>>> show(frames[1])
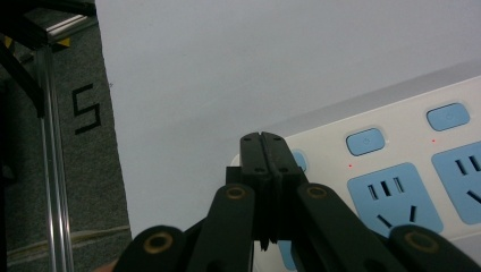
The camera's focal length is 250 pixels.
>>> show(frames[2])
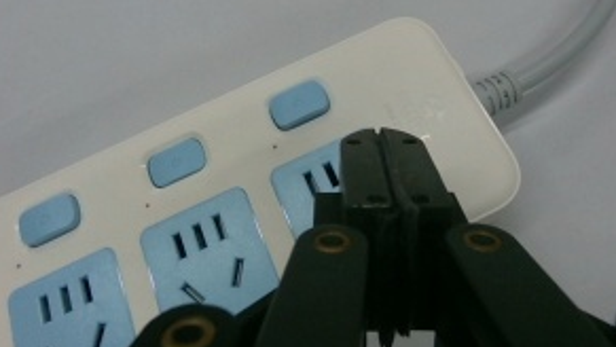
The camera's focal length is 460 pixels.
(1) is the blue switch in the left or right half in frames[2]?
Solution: left
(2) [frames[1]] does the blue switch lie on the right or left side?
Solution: right
